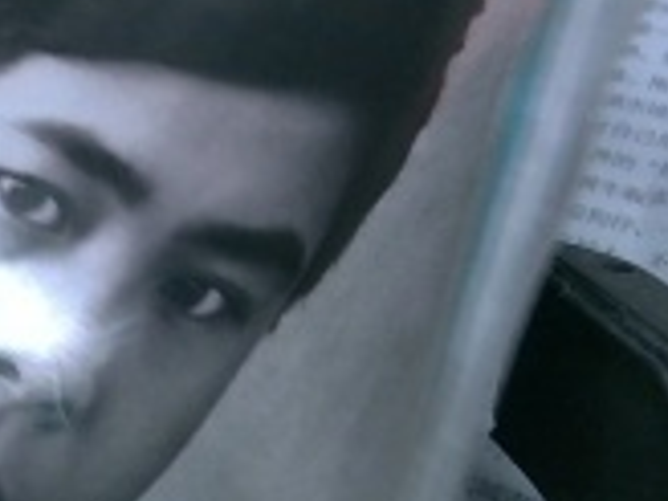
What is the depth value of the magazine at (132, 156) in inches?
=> 5.4
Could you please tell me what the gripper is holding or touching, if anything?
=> I can't clearly see the gripper holding or touching anything in this view.
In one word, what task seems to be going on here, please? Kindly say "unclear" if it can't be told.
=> Unclear
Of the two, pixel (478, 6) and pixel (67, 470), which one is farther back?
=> pixel (478, 6)
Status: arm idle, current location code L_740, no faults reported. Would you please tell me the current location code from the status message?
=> Location code L_740
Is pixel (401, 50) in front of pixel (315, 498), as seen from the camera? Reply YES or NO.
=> NO
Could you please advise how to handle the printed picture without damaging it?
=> Gently, without creasing it
